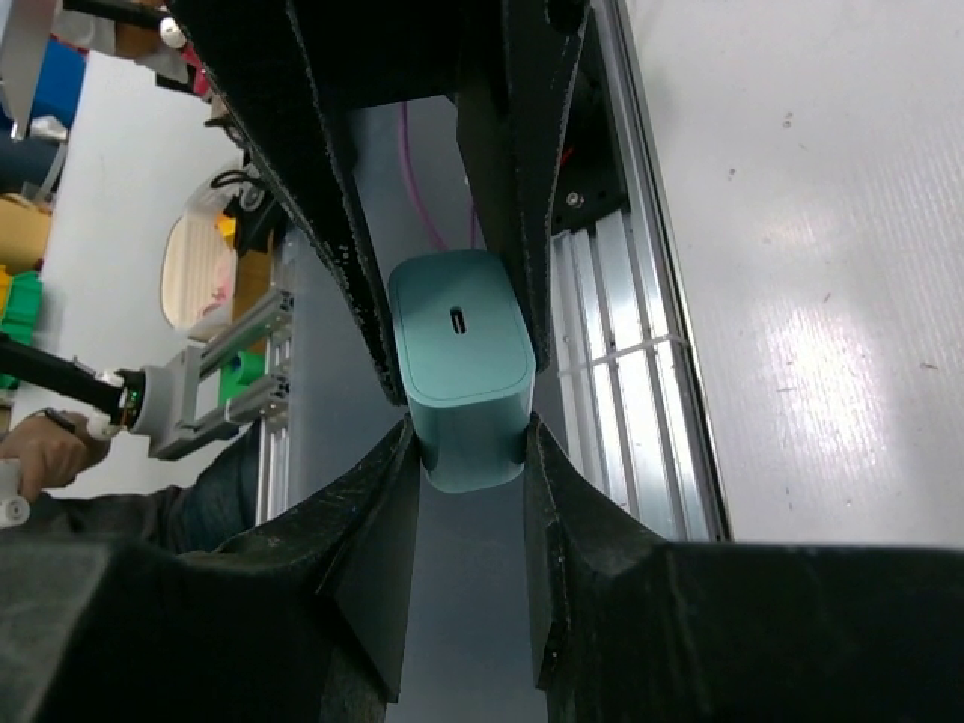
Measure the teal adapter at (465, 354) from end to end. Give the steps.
Real size ≈ 5.6 cm
Endpoints: (445, 253), (492, 485)
Size in the image = sqrt((492 - 445)^2 + (485 - 253)^2) = 237 px
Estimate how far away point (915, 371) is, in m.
0.279
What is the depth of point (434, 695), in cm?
45.6
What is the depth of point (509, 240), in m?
0.129
